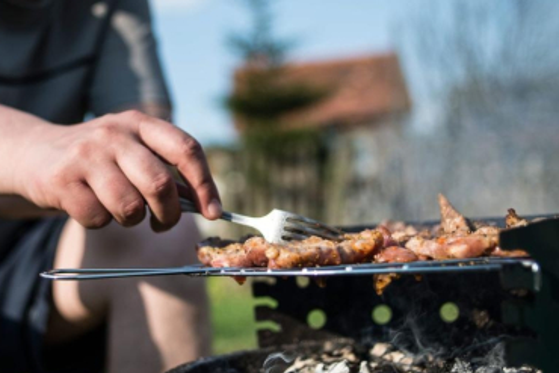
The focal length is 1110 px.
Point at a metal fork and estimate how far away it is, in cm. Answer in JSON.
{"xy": [277, 224], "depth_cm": 95.2}
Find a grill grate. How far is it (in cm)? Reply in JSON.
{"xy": [318, 272], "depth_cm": 78.7}
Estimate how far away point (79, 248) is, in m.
1.178
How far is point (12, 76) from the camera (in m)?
1.374
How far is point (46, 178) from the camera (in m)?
0.899
